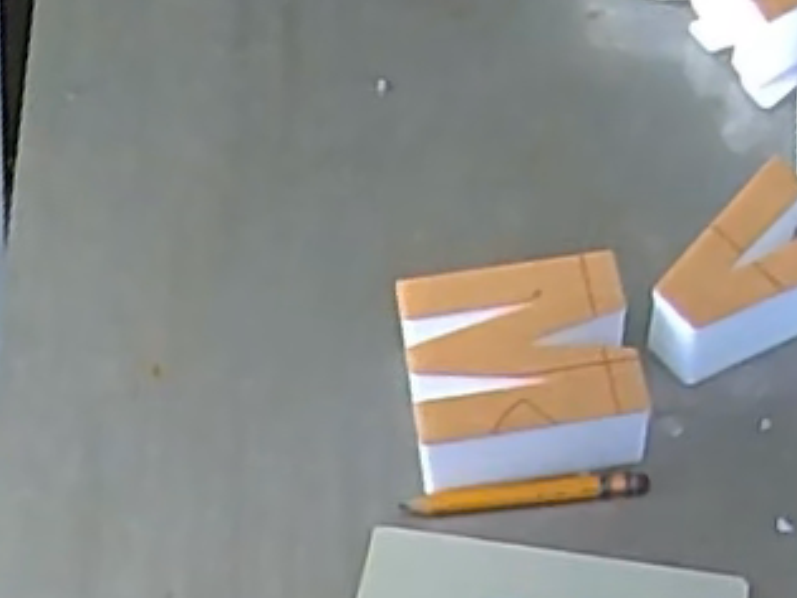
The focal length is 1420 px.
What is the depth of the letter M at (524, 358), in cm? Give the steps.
Edge pixels: (408, 392), (641, 360)
Physical span across the line of sight: about 8.8 cm
Span in pixels = sqrt((641 - 408)^2 + (392 - 360)^2) = 235 px
Depth = focal length * physical span / span in pixels = 1420 * 8.8 / 235 = 53.2 cm
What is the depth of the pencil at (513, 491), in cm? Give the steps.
Edge pixels: (404, 507), (650, 480)
Physical span across the line of sight: about 9.2 cm
Span in pixels = sqrt((650 - 404)^2 + (507 - 480)^2) = 247 px
Depth = focal length * physical span / span in pixels = 1420 * 9.2 / 247 = 52.9 cm
